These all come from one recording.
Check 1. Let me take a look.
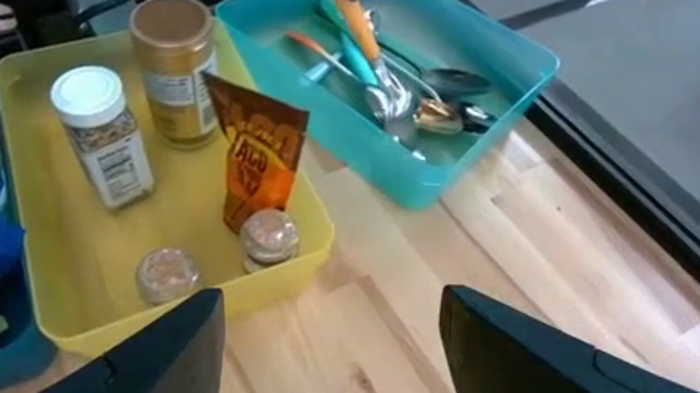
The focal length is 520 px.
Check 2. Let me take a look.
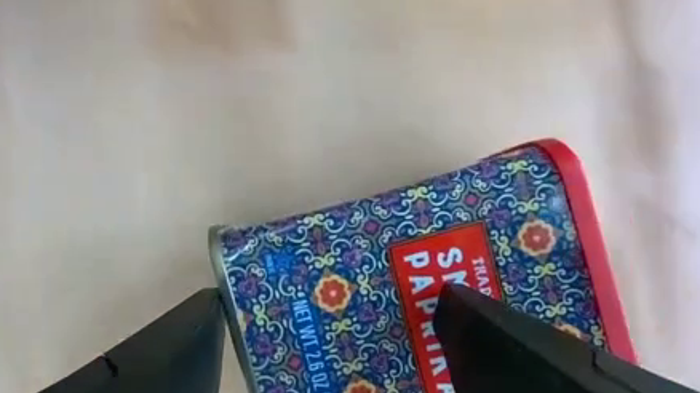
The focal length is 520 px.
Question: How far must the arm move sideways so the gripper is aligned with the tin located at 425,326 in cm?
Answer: Right 1.5 cm

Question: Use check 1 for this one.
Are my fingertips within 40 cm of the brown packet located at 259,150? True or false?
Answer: True

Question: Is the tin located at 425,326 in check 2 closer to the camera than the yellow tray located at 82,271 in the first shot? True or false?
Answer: True

